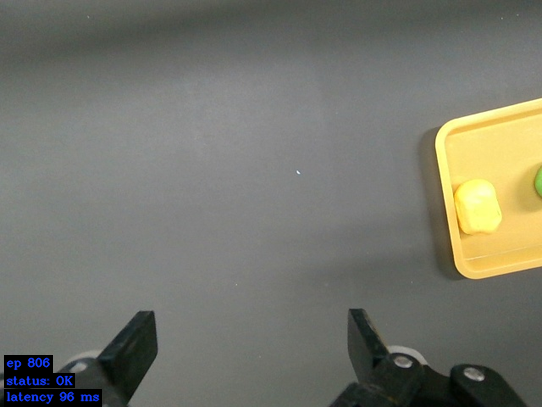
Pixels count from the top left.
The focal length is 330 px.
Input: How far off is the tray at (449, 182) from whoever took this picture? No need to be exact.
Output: 51 centimetres
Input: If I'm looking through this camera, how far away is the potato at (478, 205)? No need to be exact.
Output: 49 centimetres
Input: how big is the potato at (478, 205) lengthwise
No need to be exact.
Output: 8 centimetres
